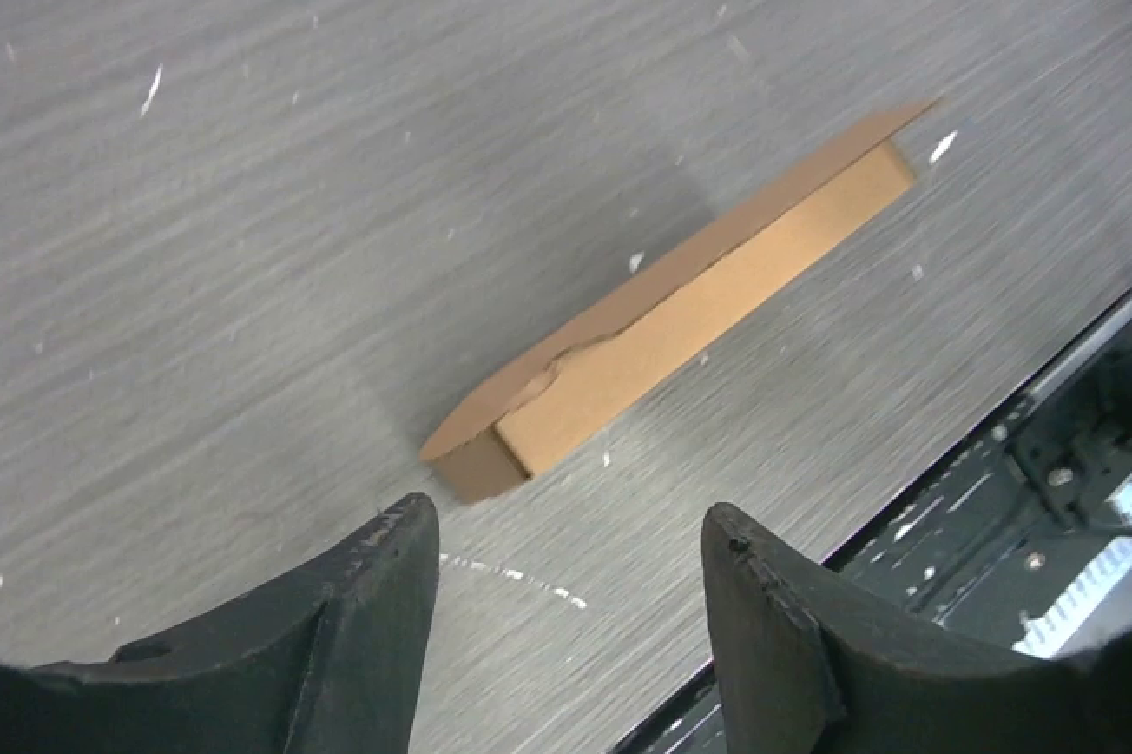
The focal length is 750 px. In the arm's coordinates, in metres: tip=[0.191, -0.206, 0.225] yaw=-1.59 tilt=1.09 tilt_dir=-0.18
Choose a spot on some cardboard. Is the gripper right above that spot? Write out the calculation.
Cardboard: at (535, 409)
Spot straight below the gripper: (436, 545)
Gap right in the picture ≈ 0.012 m
Gap up in the picture ≈ 0.037 m
Picture right, in the arm's axes = (cos(yaw), sin(yaw)) = (cos(-1.59), sin(-1.59)) = (-0.019, -1.000)
Picture up, in the arm's axes = (-sin(yaw), cos(yaw)) = (1.000, -0.019)
Move = gap right · picture right + gap up · picture up = 0.012 · (-0.019, -1.000) + 0.037 · (1.000, -0.019) = (0.037, -0.013) m
Goal = tip + move = (0.191, -0.206) + (0.037, -0.013) = (0.228, -0.219) m
Distance to move = √(0.037² + (-0.013)²) = 0.039 m
Lined up (within 0.02 m)? 0.039 ≥ 0.02, so no
